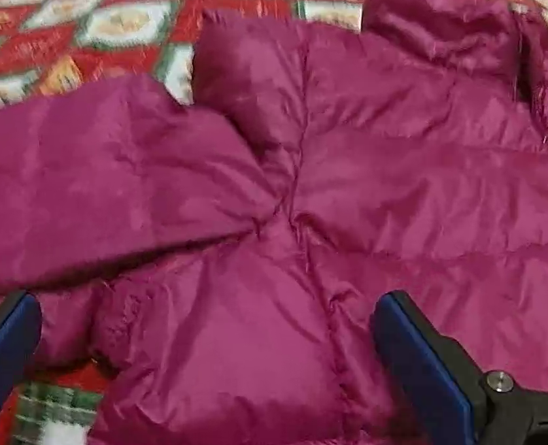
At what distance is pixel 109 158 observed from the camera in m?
0.158

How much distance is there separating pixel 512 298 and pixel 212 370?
0.111 meters

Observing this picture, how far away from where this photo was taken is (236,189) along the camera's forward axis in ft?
0.480

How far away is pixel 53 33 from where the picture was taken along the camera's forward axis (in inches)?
11.93

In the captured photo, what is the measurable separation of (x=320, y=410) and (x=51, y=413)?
8.6 cm

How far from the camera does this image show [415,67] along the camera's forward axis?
0.733ft

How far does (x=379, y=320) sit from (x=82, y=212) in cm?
11.0

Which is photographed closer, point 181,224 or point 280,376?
point 280,376

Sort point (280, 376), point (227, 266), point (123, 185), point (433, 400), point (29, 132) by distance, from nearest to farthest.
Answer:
point (433, 400), point (280, 376), point (227, 266), point (123, 185), point (29, 132)

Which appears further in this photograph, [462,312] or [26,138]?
[26,138]

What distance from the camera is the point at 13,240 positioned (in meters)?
0.130

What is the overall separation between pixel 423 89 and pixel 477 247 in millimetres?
105

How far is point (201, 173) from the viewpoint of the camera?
0.151m

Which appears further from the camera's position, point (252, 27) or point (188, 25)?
point (188, 25)

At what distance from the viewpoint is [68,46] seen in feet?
0.915

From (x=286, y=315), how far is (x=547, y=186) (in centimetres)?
15.3

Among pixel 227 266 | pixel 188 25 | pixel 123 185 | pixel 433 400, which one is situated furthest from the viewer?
pixel 188 25

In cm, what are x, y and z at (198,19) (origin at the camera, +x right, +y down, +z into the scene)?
(-5.8, -16.6, 29.8)

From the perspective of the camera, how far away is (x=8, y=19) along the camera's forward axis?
34.0cm

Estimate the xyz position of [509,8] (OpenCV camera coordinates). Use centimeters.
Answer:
(17.1, -13.9, 21.6)

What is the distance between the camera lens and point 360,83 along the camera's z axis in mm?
195

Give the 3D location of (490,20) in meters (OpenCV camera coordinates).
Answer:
(0.154, -0.128, 0.220)

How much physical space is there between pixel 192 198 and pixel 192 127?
42 mm
